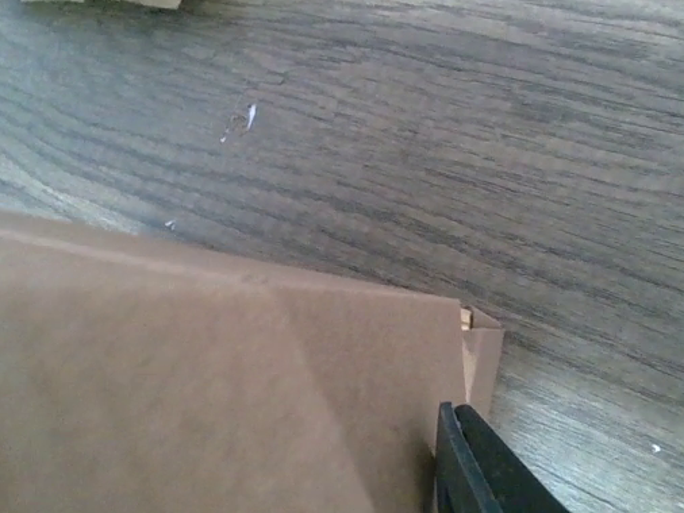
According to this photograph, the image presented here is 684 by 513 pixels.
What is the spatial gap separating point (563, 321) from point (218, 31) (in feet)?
0.682

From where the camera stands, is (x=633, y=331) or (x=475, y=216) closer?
(x=633, y=331)

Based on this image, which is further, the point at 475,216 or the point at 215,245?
the point at 215,245

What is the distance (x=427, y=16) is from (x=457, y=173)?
0.069 meters

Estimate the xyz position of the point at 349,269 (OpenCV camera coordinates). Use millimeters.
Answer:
(3, 5, 210)

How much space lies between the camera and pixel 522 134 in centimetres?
18.7

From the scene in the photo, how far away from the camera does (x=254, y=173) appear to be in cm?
23.7

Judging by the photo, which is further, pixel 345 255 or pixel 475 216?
pixel 345 255

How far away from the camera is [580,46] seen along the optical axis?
182 mm

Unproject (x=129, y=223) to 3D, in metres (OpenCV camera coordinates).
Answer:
(-0.105, -0.016, 0.266)

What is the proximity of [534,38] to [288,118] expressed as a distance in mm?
106

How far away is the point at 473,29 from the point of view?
20.1cm

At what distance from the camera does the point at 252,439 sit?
6.5cm

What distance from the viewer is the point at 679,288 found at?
15.8 cm

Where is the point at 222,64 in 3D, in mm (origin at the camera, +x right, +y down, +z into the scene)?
(-57, -93, 255)

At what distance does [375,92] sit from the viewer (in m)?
0.216

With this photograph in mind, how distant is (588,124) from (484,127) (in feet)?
0.119

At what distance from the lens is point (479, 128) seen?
0.194 m

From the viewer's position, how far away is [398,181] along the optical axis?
0.206 metres

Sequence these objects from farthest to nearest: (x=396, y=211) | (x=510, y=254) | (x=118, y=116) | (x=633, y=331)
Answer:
(x=118, y=116), (x=396, y=211), (x=510, y=254), (x=633, y=331)

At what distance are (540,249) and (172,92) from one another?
0.636ft

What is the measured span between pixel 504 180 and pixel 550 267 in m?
0.036

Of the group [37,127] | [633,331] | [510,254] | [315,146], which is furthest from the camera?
[37,127]
